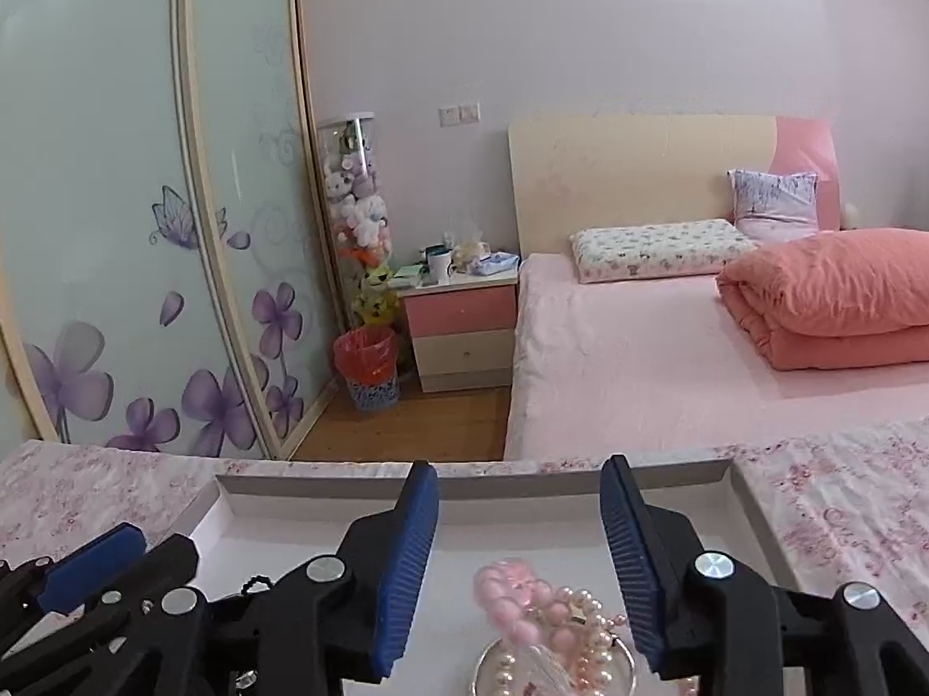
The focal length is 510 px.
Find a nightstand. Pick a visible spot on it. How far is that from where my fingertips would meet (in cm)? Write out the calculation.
Where the fingertips would meet: at (524, 483), depth ~ 12.9 cm
Nightstand: at (464, 320), depth ~ 193.6 cm
Forward = object depth - fingertip depth = 193.6 - 12.9 = 180.7 cm
Right of the fingertips ~ -21.7 cm
Down from the fingertips ~ -12.7 cm
Straight-line distance = sqrt(forward**2 + right**2 + down**2) = sqrt(180.7**2 + (-21.7)**2 + (-12.7)**2) = 182.4 cm
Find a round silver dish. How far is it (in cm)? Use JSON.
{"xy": [482, 690], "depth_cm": 17.3}
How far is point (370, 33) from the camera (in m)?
1.841
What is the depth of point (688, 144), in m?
1.911
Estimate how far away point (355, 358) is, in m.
1.884
